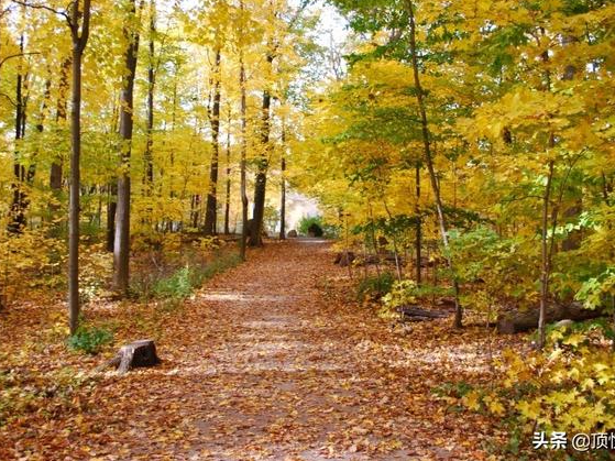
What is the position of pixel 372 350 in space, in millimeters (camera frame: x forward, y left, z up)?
(7715, -1028, -1894)

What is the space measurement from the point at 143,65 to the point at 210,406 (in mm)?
11782

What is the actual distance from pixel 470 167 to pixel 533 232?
3.26 metres

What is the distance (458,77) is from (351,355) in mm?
5241

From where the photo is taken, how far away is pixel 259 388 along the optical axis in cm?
619

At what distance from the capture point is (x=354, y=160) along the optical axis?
9701 millimetres

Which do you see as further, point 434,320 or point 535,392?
point 434,320

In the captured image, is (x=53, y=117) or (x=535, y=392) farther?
(x=53, y=117)

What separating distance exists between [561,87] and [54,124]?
10.4 meters

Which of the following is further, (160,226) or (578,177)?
(160,226)

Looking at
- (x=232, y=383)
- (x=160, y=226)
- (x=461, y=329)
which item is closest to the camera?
(x=232, y=383)

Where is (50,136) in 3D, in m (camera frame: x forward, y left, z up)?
(10.33, 5.32, 1.94)

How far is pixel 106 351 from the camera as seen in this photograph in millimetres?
7860

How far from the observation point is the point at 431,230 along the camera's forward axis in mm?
10839

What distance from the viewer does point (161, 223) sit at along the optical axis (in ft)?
59.1

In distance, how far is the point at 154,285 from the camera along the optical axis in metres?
12.9

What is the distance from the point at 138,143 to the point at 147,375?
931cm

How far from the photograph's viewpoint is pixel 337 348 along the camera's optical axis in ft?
26.0

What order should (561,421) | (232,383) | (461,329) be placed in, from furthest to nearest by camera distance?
(461,329) → (232,383) → (561,421)

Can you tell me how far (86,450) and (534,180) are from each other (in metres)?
4.98

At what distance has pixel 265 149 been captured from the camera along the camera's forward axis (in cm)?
1932

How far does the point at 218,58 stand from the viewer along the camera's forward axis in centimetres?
2053

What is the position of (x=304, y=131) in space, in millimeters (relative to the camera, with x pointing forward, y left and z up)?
(17655, 112, 3568)
